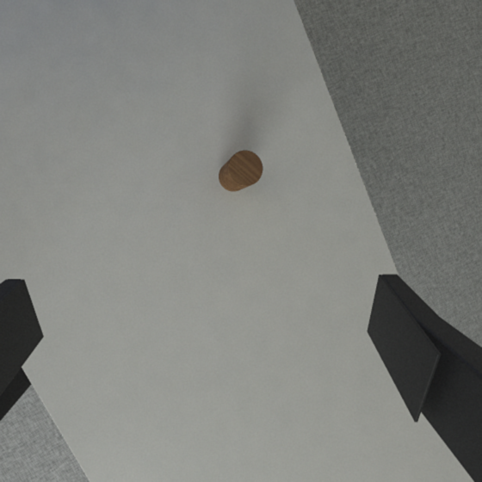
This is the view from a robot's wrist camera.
how far ahead along the gripper direction is the cylinder 280 millimetres more.
how far ahead along the gripper direction is the point at (283, 178) 367 millimetres more.
how far ahead along the gripper direction is the point at (46, 212) 298 millimetres more.
how far ahead along the gripper direction is the point at (137, 174) 334 millimetres more.
Is the cylinder on the left or right of the gripper as seen in the photo? The answer is right.
